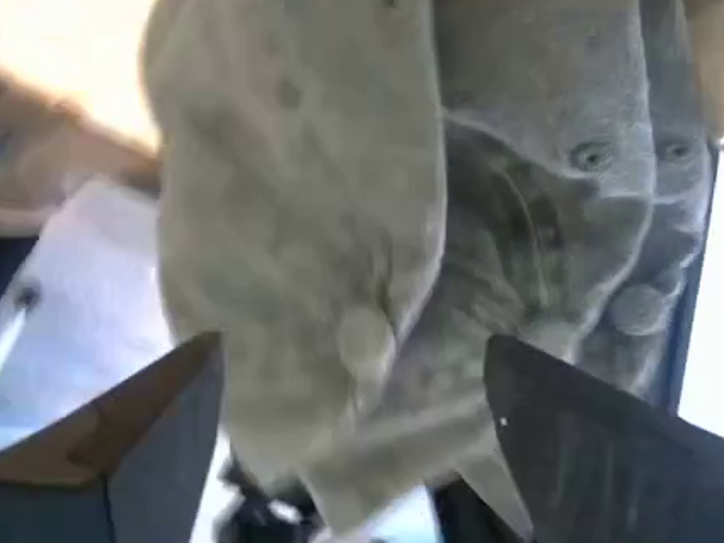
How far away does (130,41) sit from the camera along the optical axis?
26.5cm

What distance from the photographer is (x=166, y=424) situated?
7.2cm

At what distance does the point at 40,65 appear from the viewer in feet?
0.869

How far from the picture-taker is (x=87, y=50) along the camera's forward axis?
0.265 metres

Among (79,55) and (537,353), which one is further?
(79,55)

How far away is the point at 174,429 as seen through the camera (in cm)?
7.6

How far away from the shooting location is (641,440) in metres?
0.065

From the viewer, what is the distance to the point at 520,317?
14.5 cm

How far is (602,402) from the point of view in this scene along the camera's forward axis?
0.074m

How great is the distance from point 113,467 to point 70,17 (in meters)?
0.271

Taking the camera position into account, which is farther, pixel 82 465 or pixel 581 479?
pixel 581 479

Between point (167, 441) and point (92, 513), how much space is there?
1.9 cm

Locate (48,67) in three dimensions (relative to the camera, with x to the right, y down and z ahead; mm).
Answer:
(-160, -105, 266)

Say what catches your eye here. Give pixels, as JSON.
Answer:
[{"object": "beige-brown fabric caps", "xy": [448, 177]}]

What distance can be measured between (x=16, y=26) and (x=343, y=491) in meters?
0.264

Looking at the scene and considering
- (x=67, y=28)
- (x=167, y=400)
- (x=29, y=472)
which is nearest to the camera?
(x=29, y=472)

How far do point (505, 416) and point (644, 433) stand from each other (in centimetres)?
3.1

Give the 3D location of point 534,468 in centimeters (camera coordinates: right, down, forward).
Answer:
(2.6, 3.0, 8.8)
